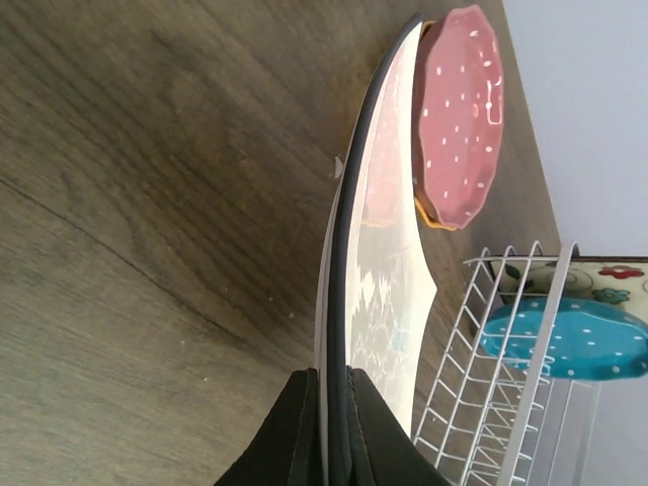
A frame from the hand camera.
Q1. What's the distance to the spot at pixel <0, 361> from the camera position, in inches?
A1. 6.4

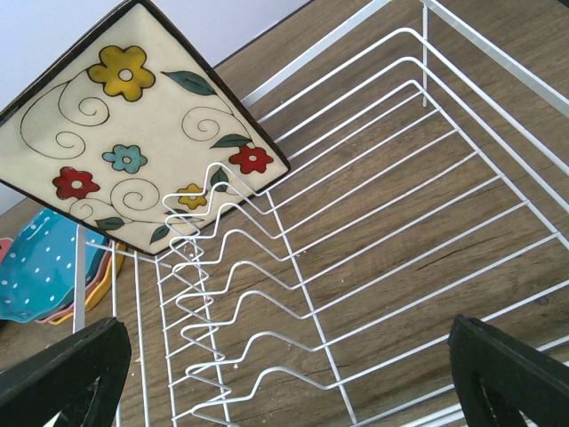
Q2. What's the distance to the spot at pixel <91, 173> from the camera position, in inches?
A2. 13.0

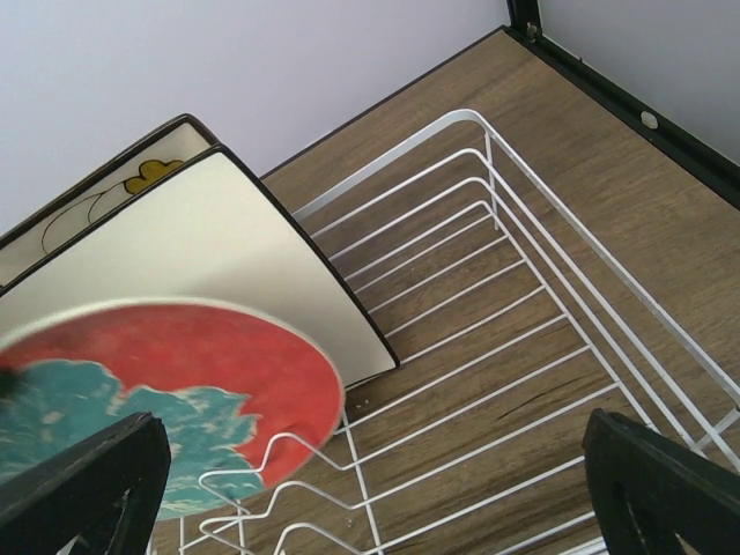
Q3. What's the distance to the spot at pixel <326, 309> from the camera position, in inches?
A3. 13.0

